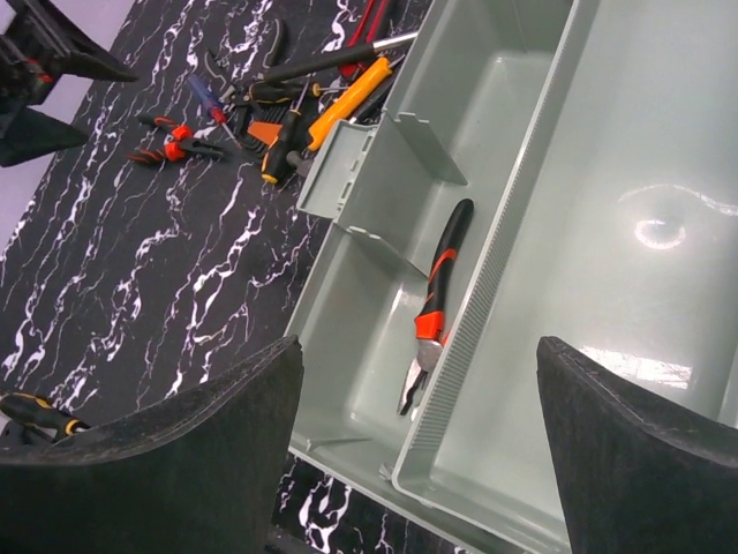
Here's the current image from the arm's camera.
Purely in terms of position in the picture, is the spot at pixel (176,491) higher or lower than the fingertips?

lower

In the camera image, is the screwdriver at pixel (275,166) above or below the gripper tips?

above

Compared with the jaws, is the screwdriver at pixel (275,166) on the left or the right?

left

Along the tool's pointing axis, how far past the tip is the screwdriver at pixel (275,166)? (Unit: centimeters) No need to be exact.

about 37 cm

